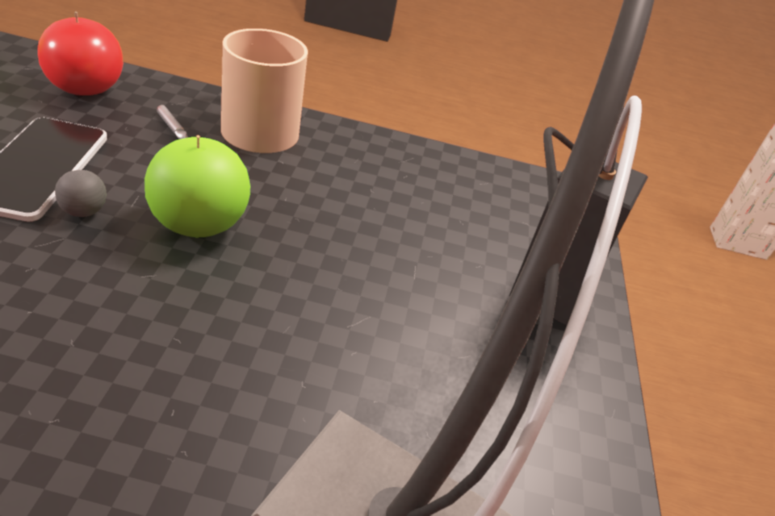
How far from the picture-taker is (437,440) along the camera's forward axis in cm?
27.0

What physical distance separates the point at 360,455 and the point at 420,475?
5.9cm

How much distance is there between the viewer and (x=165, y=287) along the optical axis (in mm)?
511

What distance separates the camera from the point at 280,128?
0.663 m

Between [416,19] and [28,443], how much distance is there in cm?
266.6

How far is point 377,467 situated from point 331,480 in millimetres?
24

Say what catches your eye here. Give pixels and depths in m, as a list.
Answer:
- ball (80, 193): 0.529 m
- phone (43, 164): 0.583 m

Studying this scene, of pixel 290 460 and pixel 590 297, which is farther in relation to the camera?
pixel 290 460

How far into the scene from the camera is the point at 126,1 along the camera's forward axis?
7.963 feet

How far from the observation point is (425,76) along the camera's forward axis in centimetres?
240.0

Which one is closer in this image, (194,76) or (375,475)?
(375,475)

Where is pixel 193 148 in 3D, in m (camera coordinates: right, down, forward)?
(-0.151, -0.085, 0.522)

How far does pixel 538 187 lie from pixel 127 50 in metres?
1.839

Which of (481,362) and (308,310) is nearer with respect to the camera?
(481,362)

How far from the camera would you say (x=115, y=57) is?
26.49 inches

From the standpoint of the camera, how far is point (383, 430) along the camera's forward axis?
44.8cm

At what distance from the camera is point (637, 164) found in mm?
2180

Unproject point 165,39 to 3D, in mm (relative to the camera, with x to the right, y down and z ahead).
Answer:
(-746, -732, 2251)
